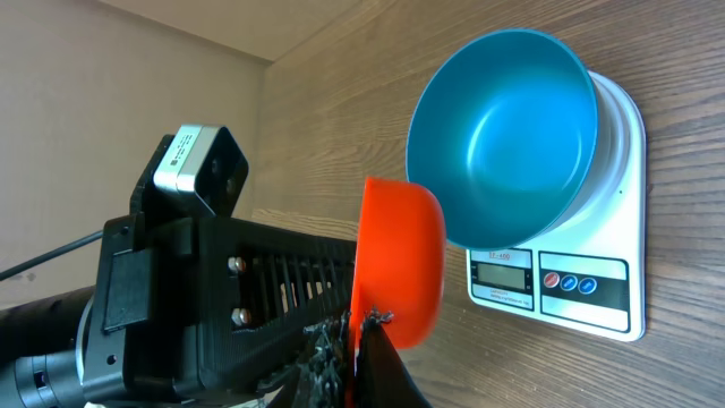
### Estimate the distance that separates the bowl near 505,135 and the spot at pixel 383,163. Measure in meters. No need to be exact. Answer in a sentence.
My estimate is 0.23 metres.

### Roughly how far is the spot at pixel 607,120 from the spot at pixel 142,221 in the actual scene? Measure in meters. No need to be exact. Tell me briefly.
0.28 metres or so.

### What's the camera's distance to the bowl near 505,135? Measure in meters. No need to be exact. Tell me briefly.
Looks like 0.34 metres.

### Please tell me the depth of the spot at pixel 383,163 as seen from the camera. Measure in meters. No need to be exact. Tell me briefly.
0.54 metres, roughly.

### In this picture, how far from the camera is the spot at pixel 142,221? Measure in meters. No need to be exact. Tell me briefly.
0.14 metres, roughly.

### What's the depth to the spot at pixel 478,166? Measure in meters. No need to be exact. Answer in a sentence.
The spot at pixel 478,166 sits about 0.36 metres away.

